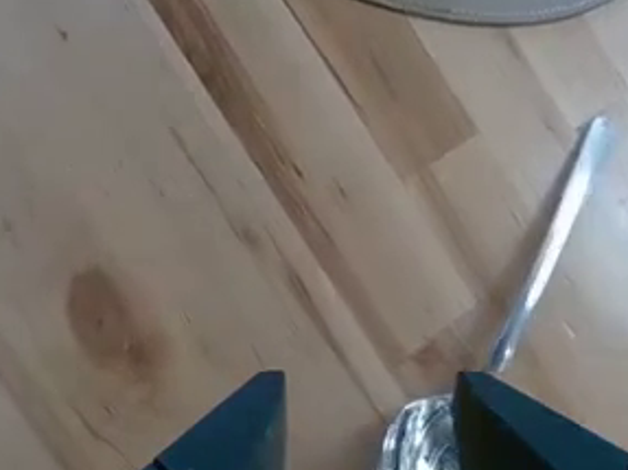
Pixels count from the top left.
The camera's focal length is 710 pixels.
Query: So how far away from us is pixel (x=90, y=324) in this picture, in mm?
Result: 189 millimeters.
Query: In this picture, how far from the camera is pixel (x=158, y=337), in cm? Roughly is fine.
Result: 19 centimeters.
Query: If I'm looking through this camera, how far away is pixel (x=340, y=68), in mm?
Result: 249 millimeters.
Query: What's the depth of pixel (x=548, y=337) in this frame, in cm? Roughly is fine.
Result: 25 centimeters.
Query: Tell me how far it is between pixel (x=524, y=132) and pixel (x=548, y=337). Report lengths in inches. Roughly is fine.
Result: 3 inches.
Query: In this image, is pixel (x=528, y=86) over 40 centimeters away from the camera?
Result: No.
